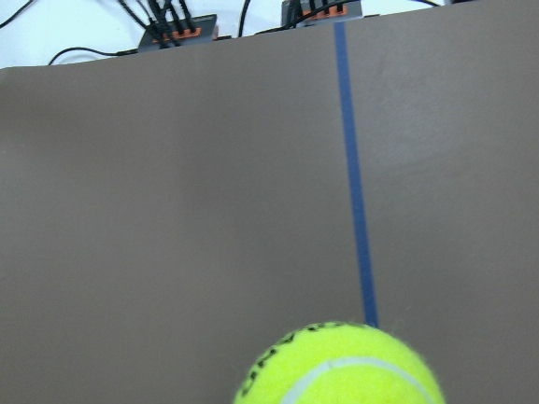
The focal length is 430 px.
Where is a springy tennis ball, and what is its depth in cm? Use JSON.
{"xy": [337, 384], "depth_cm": 13.8}
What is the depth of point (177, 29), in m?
0.475
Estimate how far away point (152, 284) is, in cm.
36.7
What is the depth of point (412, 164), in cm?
35.9
